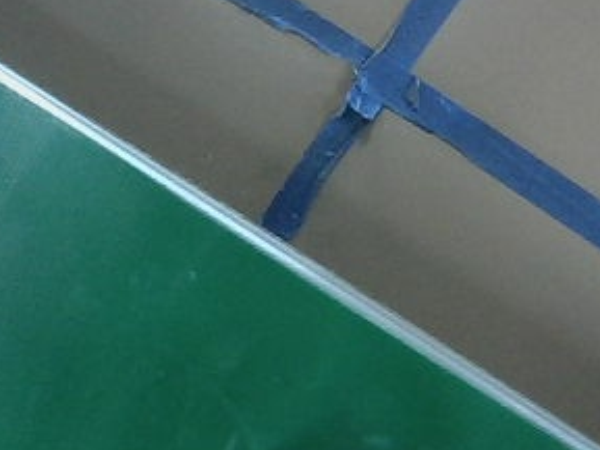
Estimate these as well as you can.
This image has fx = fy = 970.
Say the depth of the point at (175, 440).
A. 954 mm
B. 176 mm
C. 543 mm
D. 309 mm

B

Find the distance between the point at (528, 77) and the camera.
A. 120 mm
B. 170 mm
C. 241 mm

C

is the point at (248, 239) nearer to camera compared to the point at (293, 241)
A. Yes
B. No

A

